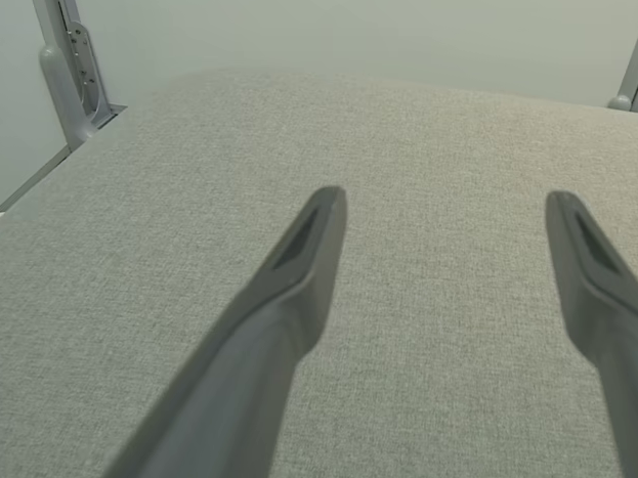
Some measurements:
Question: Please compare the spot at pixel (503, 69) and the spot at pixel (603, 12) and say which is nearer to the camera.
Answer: spot at pixel (603, 12)

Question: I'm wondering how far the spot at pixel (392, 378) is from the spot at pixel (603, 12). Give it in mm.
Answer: 733

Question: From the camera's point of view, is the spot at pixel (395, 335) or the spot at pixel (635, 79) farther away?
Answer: spot at pixel (635, 79)

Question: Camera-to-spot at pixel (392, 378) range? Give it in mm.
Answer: 257

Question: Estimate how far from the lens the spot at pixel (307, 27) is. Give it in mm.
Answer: 835

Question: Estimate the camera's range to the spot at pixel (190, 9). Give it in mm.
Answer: 869

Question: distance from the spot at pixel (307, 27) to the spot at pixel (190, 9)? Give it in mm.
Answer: 201

